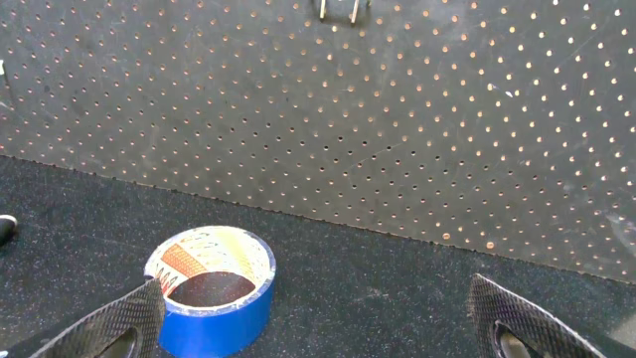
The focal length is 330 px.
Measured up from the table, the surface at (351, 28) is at 207 mm.
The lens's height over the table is 234 mm.
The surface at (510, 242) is 22 mm above the table.
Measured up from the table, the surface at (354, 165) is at 77 mm.
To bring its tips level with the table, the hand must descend 157 mm.
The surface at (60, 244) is 0 mm above the table.
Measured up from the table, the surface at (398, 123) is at 131 mm.
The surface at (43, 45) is 140 mm above the table.
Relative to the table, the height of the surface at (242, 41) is 180 mm.
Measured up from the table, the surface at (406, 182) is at 69 mm.
